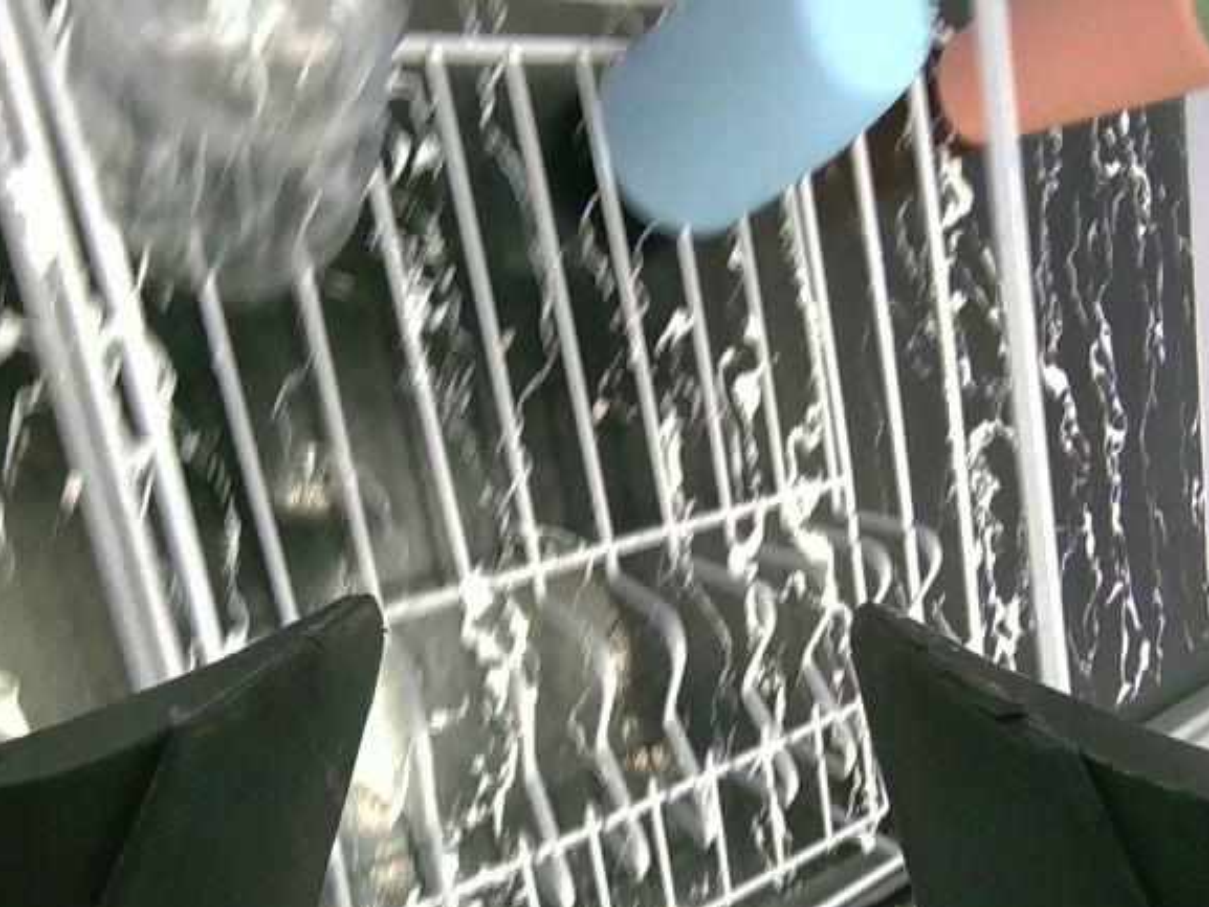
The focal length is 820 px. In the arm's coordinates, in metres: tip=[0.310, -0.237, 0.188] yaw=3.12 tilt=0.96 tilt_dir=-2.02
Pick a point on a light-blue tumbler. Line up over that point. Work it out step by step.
Light-blue tumbler: pixel (740, 95)
Where the gripper would land: (375, 550)
Error right in the image ≈ 0.084 m
Error up in the image ≈ 0.146 m
Image right, in the arm's axes = (cos(yaw), sin(yaw)) = (cos(3.12), sin(3.12)) = (-1.000, 0.022)
Image up, in the arm's axes = (-sin(yaw), cos(yaw)) = (-0.022, -1.000)
Move = error right × image right + error up × image up = 0.084 × (-1.000, 0.022) + 0.146 × (-0.022, -1.000) = (-0.087, -0.144) m
Target = tip + move = (0.310, -0.237) + (-0.087, -0.144) = (0.223, -0.381) m
Distance to move = √((-0.087)² + (-0.144)²) = 0.168 m
Lined up already (within 0.02 m)? 0.168 ≥ 0.02, so no
